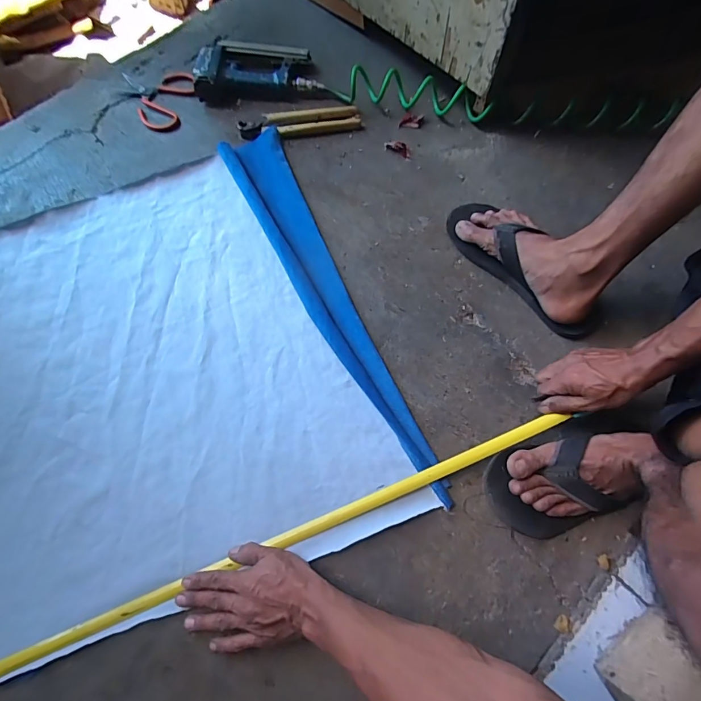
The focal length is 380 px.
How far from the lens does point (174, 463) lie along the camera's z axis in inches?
20.62

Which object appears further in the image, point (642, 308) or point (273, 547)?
point (642, 308)

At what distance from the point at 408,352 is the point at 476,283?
0.539ft

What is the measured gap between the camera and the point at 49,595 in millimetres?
476

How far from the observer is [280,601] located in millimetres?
432

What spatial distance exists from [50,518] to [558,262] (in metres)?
0.765

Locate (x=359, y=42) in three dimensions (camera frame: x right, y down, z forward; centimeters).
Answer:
(1.8, -62.2, 77.0)

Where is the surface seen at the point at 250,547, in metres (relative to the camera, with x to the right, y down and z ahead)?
(-0.126, 0.249, 0.481)

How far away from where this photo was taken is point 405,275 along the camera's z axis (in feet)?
2.015

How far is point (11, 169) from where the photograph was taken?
0.678 m

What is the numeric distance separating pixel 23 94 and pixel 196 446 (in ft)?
3.275

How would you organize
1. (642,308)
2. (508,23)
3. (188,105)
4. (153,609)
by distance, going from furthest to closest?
(188,105), (642,308), (508,23), (153,609)

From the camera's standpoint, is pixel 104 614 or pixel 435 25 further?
pixel 435 25

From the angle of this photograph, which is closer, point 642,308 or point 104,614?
point 104,614

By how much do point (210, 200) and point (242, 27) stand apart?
42.9cm

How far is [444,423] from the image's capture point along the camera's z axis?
0.547 m

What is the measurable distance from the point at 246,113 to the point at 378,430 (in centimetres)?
63.3

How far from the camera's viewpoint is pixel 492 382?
566 millimetres

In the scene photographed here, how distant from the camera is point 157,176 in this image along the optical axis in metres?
0.662

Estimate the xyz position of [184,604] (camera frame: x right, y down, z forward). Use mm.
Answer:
(-203, 312, 468)

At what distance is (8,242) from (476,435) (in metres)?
0.809

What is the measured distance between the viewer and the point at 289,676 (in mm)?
458

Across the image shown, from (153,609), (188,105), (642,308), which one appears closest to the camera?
(153,609)
